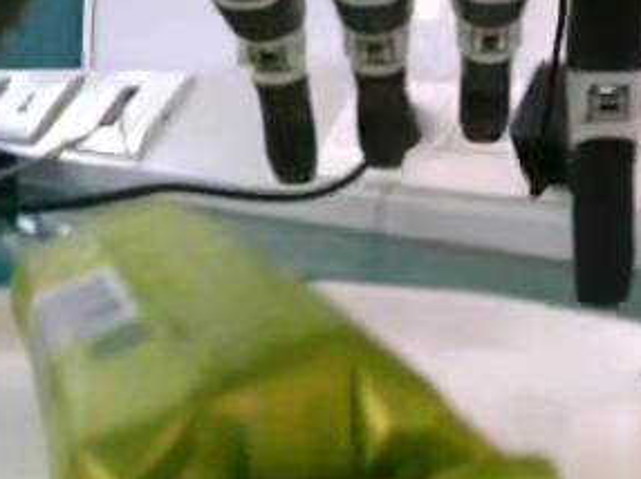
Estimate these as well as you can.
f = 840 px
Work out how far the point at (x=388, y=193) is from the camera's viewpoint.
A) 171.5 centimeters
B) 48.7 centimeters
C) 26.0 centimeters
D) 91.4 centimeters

B

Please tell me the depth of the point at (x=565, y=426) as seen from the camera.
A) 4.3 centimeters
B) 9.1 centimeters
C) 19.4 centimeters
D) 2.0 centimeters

C

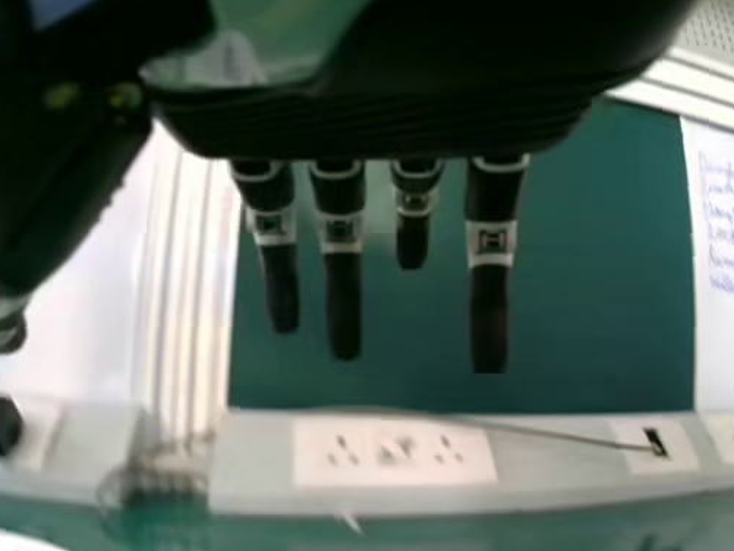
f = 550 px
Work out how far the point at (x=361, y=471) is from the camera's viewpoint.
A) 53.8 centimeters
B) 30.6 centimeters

A

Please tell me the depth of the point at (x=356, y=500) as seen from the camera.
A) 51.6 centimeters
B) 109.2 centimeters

A

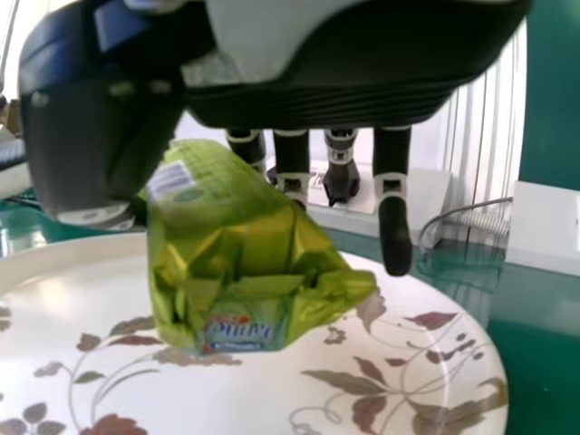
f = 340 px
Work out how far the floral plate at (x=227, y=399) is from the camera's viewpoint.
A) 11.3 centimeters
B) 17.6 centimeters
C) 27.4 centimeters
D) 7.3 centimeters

A

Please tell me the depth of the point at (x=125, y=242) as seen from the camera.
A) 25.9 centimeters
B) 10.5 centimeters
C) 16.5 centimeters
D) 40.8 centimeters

A

